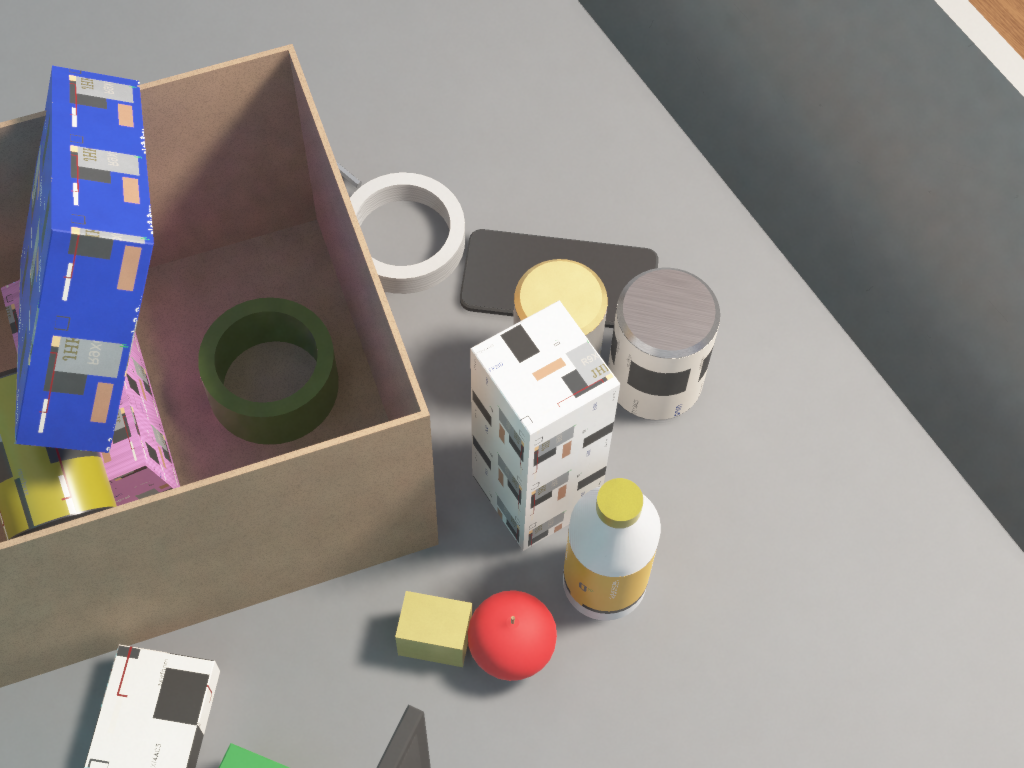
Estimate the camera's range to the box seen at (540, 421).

Roughly 1024 mm

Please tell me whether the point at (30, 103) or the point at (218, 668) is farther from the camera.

The point at (30, 103)

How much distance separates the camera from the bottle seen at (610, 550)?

Roughly 1076 mm

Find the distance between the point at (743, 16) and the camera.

Roughly 1396 mm

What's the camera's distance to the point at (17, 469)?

Roughly 1072 mm

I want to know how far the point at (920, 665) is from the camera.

Roughly 1168 mm

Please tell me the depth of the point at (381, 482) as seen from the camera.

Roughly 1070 mm

